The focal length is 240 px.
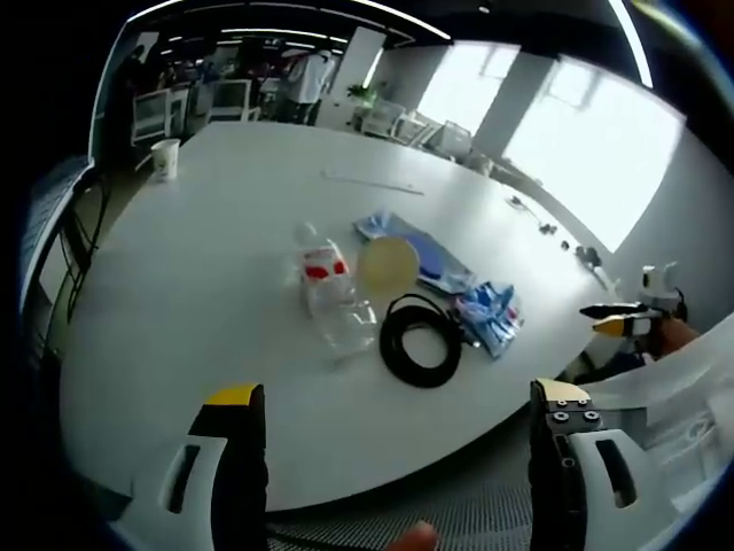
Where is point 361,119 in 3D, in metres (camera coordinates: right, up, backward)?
(-0.390, 2.208, -2.746)

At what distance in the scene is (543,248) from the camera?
31.89 inches

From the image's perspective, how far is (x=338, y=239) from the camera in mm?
376

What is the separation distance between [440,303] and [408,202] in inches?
12.71

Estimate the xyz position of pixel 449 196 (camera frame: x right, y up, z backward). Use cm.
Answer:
(19.0, 28.0, -74.2)

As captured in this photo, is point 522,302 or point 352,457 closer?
point 352,457

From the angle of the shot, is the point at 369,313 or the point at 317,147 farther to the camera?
the point at 317,147

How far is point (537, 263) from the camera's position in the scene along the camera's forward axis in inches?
25.87

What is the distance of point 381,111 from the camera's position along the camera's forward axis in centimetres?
272.6

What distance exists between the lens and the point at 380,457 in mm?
179

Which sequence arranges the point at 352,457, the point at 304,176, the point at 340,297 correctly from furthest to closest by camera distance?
the point at 304,176, the point at 340,297, the point at 352,457

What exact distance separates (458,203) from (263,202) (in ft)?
1.888

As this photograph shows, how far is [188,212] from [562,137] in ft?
9.706

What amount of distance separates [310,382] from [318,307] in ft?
0.258

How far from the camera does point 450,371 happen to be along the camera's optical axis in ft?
0.877

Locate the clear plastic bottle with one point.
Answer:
[330,289]

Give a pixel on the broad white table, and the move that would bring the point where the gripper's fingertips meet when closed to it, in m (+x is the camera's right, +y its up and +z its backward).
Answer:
(207, 288), offset (-0.212, 0.044, -0.101)

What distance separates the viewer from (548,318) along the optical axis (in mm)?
456

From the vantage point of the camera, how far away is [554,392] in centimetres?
8.2

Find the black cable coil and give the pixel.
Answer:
(420, 339)
